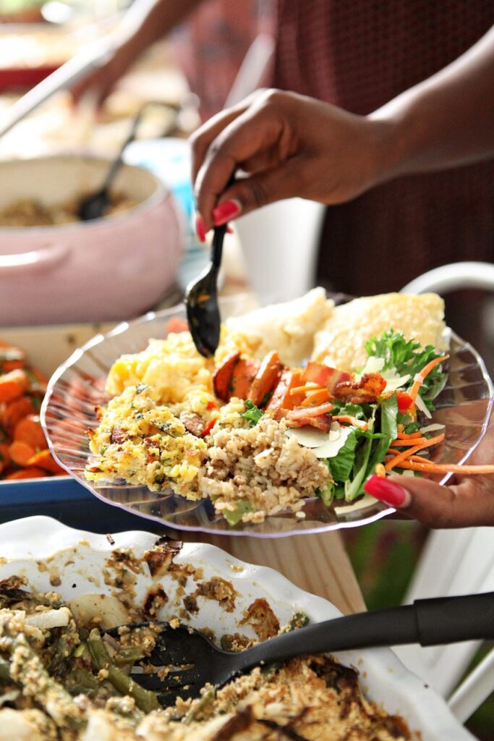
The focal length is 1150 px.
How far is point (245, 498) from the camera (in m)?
0.641
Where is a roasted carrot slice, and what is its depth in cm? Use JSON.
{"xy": [265, 378], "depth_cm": 73.3}
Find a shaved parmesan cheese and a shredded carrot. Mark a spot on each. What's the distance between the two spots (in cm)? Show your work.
Shaved parmesan cheese: pixel (322, 438), depth ≈ 67.1 cm
Shredded carrot: pixel (413, 451), depth ≈ 67.0 cm
Difference across the image ≈ 5.3 cm
Depth difference = 67.1 − 67.0 = 0.1 cm
Distance = √(difference across the image² + depth difference²) = √(5.3² + 0.1²) = 5.3 cm
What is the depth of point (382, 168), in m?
0.859
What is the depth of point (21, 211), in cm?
103.0
